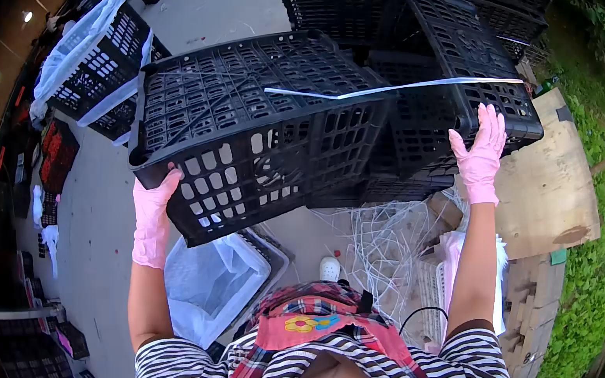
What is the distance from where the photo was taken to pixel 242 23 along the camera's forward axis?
169.8cm

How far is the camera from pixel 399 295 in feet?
3.876

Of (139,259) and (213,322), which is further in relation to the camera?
(213,322)

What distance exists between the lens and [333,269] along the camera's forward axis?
1229 millimetres

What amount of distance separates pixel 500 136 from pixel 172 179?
0.553 meters

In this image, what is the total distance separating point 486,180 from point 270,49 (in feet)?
1.757

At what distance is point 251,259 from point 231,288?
387 mm

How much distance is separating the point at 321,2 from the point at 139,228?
0.810 meters

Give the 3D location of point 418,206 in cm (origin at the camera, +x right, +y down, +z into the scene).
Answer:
(65.6, 10.5, 124.2)

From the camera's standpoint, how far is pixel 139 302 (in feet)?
0.879

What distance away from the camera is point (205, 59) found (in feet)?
1.494

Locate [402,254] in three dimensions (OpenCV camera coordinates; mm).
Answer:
(552, 366, 1207)

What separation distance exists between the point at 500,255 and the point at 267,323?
1101 mm

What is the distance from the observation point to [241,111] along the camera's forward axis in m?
0.364

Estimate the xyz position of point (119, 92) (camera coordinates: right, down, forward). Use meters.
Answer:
(-0.783, -0.402, 0.736)

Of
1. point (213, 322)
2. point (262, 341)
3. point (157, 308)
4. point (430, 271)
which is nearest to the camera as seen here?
point (262, 341)

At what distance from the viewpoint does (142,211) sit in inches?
12.07

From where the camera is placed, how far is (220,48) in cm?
46.7

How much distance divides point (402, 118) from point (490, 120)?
14.54 inches

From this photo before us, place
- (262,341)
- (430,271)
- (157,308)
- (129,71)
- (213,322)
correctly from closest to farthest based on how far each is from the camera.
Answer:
(262,341) → (157,308) → (129,71) → (213,322) → (430,271)

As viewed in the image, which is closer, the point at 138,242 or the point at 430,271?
the point at 138,242

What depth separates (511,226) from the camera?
86.9 centimetres
